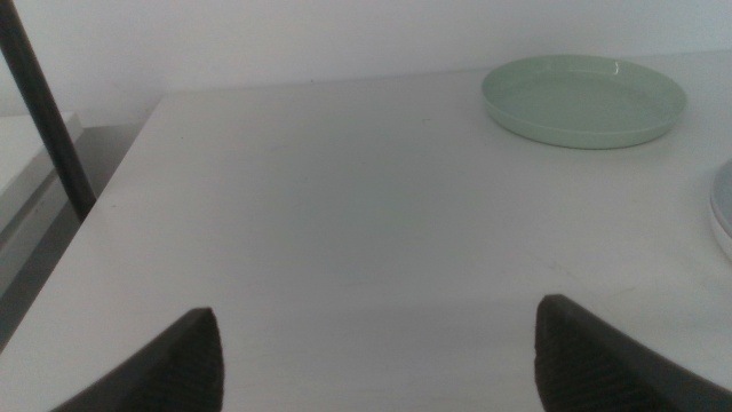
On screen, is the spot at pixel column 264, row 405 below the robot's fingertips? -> yes
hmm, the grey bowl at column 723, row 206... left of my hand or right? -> right
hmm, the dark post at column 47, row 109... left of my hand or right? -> left
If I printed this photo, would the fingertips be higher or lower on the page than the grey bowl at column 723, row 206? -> lower
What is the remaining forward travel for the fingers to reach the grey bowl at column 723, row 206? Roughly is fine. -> approximately 24 cm
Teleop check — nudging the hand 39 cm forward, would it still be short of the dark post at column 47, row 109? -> no
